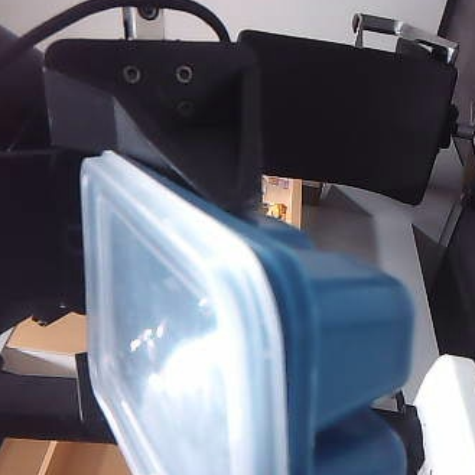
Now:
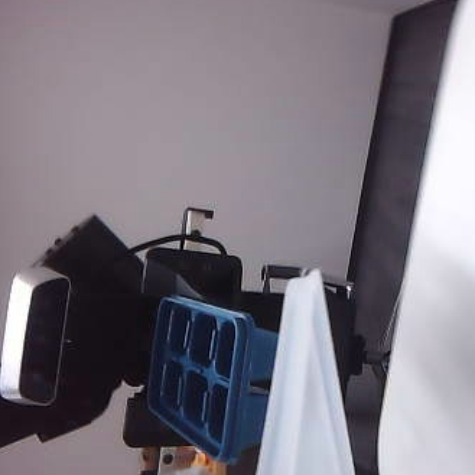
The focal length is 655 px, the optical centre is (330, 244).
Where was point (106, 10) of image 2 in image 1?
out of view
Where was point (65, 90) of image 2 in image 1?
out of view
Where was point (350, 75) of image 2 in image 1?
out of view
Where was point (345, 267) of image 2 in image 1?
[437, 25]
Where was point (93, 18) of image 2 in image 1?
out of view
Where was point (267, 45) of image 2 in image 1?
out of view
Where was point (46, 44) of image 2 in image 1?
out of view
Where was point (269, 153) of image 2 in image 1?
out of view
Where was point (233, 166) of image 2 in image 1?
out of view
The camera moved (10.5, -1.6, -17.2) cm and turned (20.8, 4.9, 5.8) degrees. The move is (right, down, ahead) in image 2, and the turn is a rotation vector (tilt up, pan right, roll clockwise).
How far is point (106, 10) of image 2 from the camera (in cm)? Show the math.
In image 1: out of view, so can't triangulate
Depth ≈ 264.0 cm
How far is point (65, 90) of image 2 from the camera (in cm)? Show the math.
In image 1: out of view, so can't triangulate
Depth ≈ 273.1 cm
